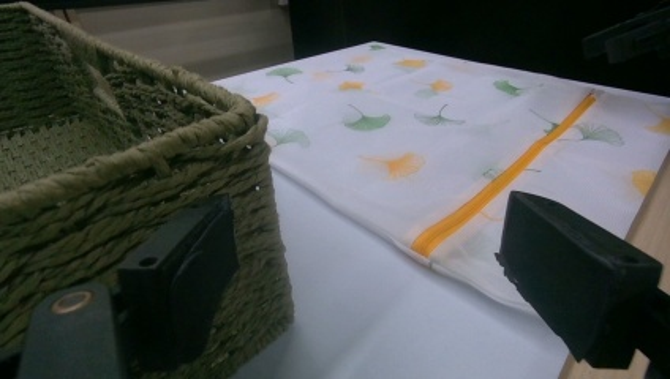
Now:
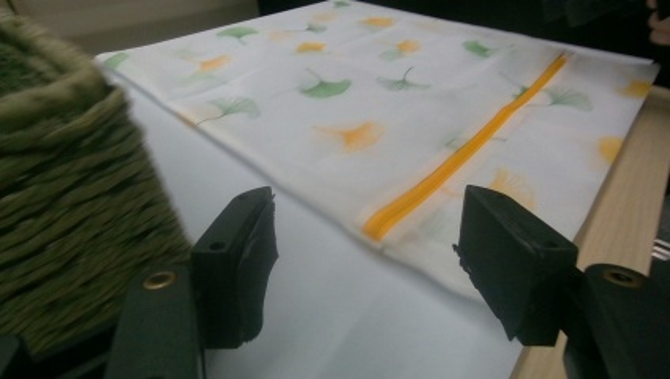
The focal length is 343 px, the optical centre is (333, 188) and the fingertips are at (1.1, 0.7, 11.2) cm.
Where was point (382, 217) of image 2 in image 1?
[429, 235]
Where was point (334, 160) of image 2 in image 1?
[380, 185]
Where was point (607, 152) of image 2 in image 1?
[641, 184]
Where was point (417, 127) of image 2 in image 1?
[455, 157]
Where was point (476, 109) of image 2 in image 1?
[509, 143]
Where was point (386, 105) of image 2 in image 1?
[424, 137]
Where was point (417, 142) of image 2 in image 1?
[456, 171]
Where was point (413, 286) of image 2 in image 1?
[461, 297]
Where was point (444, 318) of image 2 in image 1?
[492, 326]
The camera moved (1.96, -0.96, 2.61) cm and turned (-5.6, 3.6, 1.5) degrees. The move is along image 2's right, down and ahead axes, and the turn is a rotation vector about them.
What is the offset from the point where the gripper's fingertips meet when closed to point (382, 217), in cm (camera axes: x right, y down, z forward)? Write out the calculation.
Same point in image 1: (429, 235)
Lens distortion: small
Corrected for the turn = (429, 235) rotated by (5.6, -3.6, -1.5) degrees = (406, 199)
Parallax in x = 406 - 382 = 24 px
Pixels from centre = 406 - 333 = 73 px
Depth = (focal length * move right - pixels from centre * move ahead) / parallax = (343 * 1.96 - 73 * 2.61) / 24 = (672.28 - 190.53) / 24 = 481.75 / 24 = 20.1 cm
Right of the camera = (x - centre x) * depth / focal length = (382 - 333) * 20.1 / 343 = 2.9 cm
Down from the camera = (y - centre y) * depth / focal length = (217 - 188) * 20.1 / 343 = 1.7 cm
From the fingertips = (right, down, depth) - fingertips = (2.9, 1.7, 20.1) - (1.1, 0.7, 11.2) = (1.8, 1.0, 8.9) cm
Between the fingers? no
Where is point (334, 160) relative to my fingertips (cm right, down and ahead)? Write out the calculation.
Same point in image 1: (380, 185)
Lens distortion: small
Corrected for the turn = (380, 185) rotated by (5.6, -3.6, -1.5) degrees = (358, 151)
Parallax in x = 358 - 334 = 24 px
Pixels from centre = 358 - 333 = 25 px
Depth = (focal length * move right - pixels from centre * move ahead) / parallax = (343 * 1.96 - 25 * 2.61) / 24 = (672.28 - 65.25) / 24 = 607.03 / 24 = 25.3 cm
Right of the camera = (x - centre x) * depth / focal length = (334 - 333) * 25.3 / 343 = 0.1 cm
Down from the camera = (y - centre y) * depth / focal length = (160 - 188) * 25.3 / 343 = -2.1 cm
From the fingertips = (right, down, depth) - fingertips = (0.1, -2.1, 25.3) - (1.1, 0.7, 11.2) = (-1.0, -2.8, 14.1) cm
Between the fingers? no
